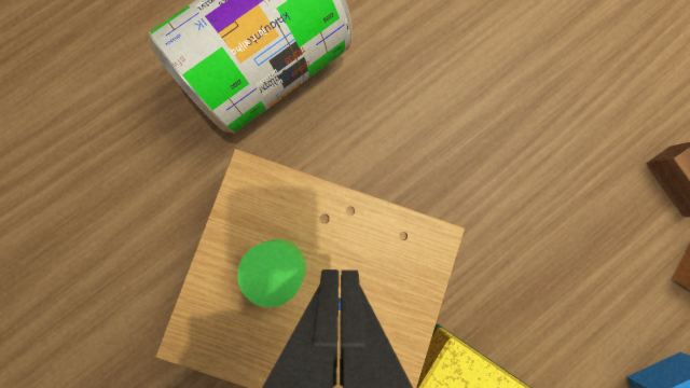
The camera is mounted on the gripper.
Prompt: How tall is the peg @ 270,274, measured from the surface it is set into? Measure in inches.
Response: 0.8

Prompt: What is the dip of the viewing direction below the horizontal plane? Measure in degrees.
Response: 85

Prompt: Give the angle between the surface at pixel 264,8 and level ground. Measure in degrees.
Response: 13

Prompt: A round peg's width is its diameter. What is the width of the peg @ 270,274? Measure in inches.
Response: 1.3

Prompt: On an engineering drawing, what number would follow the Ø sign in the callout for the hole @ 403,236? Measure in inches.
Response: 0.2

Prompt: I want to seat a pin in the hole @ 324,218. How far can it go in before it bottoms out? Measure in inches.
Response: 0.2

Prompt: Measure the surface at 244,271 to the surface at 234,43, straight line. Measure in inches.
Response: 4.9

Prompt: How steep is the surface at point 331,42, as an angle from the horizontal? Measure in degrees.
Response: 72

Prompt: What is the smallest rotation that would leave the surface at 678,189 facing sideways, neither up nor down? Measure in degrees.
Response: 0

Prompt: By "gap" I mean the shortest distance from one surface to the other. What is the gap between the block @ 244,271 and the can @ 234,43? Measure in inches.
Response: 0.7

